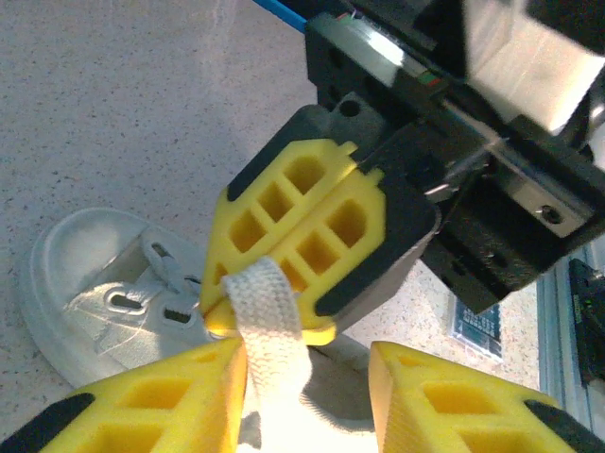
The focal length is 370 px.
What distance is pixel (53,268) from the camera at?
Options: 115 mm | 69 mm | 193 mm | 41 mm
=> 193 mm
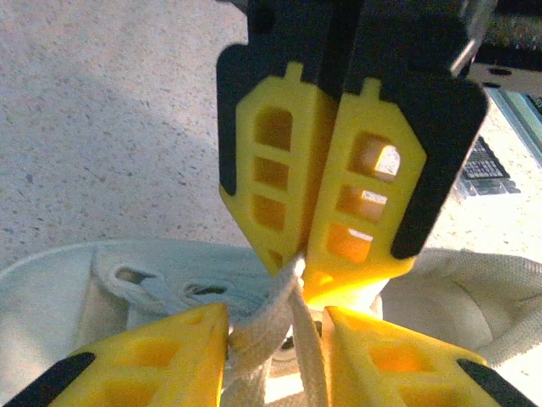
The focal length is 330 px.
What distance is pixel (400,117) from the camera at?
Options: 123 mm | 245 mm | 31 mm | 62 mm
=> 62 mm
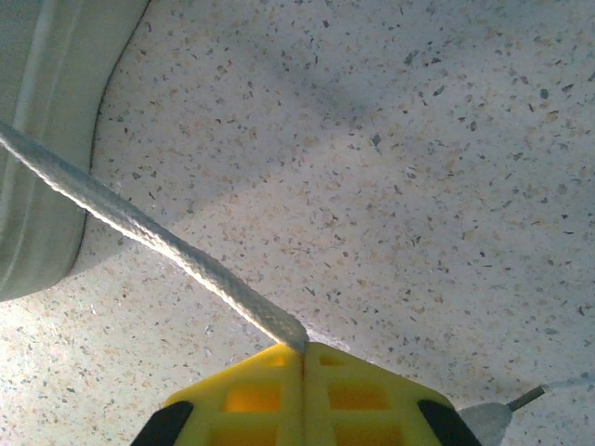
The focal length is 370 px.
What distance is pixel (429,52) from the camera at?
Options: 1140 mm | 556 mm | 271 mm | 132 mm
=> 132 mm
